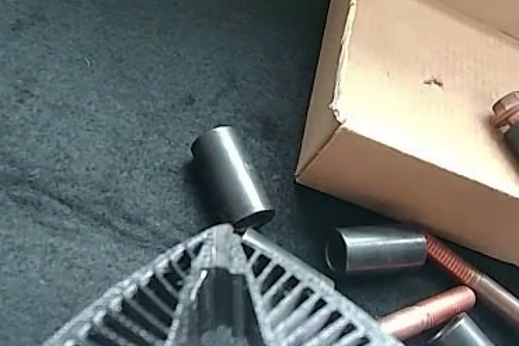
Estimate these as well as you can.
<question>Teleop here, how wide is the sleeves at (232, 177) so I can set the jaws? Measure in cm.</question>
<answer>2</answer>
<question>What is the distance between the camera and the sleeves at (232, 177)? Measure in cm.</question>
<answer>20</answer>
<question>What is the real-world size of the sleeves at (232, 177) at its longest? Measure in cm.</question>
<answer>3</answer>
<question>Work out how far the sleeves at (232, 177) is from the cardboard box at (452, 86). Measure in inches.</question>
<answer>5</answer>
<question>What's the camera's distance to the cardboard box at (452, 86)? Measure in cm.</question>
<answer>29</answer>
